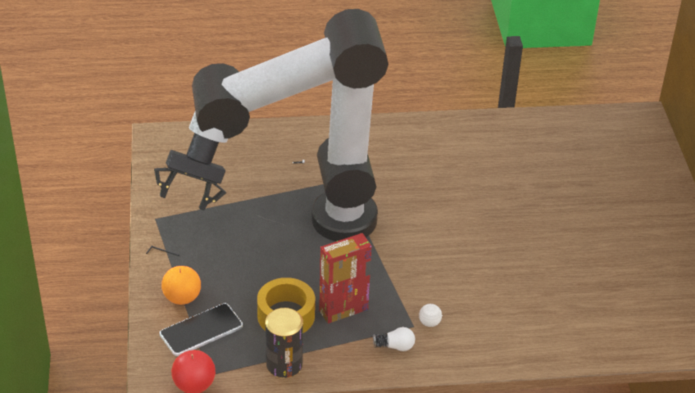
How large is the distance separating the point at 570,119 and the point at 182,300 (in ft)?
3.28

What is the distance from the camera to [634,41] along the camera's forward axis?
461.7 centimetres

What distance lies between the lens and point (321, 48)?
2565 mm

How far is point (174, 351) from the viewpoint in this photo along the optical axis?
258.2 centimetres

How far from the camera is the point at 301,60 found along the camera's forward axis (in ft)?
8.48

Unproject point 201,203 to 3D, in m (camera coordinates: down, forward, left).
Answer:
(0.014, 2.764, 0.286)

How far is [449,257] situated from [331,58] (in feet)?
1.65

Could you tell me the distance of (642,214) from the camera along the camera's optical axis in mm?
2902

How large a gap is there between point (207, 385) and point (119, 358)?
1.12m

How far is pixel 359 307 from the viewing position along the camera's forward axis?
266.5 cm

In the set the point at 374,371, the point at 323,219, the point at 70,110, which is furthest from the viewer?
the point at 70,110

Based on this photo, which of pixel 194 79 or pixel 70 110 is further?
pixel 70 110

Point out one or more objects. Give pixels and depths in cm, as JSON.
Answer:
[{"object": "ball", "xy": [430, 315], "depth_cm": 262.8}, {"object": "phone", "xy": [201, 329], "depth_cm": 262.4}]

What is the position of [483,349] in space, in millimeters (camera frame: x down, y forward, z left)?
(283, 2619, -253)

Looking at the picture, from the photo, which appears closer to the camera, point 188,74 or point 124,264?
point 124,264

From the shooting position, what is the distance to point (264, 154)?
3008 millimetres

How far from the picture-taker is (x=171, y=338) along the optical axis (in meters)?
2.60

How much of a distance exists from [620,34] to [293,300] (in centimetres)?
231.1
